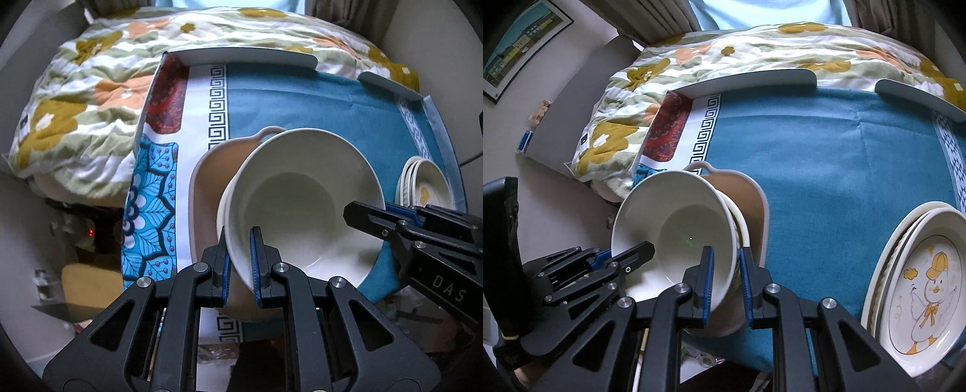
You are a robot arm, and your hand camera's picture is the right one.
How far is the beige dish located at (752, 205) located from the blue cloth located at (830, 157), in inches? 5.1 inches
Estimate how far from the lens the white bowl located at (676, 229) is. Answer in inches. 6.6 inches
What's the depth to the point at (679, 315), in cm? 6.5 centimetres
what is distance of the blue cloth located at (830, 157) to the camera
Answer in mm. 191 millimetres
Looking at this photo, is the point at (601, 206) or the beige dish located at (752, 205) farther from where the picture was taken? the point at (601, 206)
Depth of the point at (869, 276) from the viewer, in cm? 13.5 centimetres
